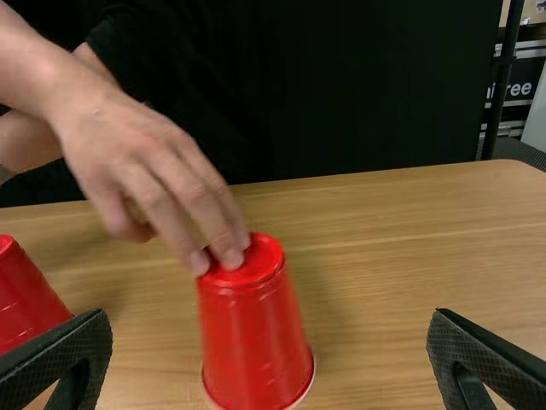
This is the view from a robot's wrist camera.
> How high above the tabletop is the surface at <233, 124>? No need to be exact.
10 cm
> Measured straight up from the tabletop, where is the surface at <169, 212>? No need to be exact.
16 cm
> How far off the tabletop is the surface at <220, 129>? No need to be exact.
10 cm
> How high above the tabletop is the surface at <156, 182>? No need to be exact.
17 cm
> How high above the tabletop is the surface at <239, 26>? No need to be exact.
27 cm
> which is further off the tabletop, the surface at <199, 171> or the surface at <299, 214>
the surface at <199, 171>
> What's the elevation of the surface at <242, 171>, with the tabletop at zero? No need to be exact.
0 cm
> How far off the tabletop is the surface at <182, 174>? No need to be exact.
17 cm
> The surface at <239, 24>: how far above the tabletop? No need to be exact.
27 cm
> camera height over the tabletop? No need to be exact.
25 cm
